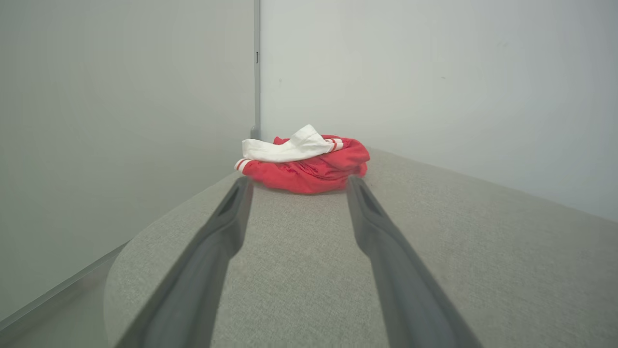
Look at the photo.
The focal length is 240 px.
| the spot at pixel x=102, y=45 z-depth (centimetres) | 45.1 |
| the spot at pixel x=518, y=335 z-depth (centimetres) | 19.9 |
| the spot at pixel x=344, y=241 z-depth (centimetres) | 28.8 |
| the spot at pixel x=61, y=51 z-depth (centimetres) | 39.8 |
